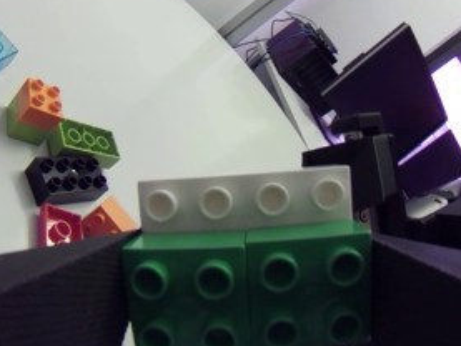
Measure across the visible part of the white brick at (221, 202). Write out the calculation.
Real span ≈ 6.4 cm
Opposite edges: (141, 209), (352, 193)
Span in the image = sqrt((352 - 141)^2 + (209 - 193)^2) = 212 px
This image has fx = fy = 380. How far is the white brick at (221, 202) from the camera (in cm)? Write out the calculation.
Depth = focal length * real span / span in the image = 380 * 6.4 / 212 = 11.5 cm
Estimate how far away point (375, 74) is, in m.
1.386
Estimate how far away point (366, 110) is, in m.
1.496
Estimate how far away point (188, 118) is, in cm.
55.1
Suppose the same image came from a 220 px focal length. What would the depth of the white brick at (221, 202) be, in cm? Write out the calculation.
Depth = focal length * real span / span in the image = 220 * 6.4 / 212 = 6.6 cm
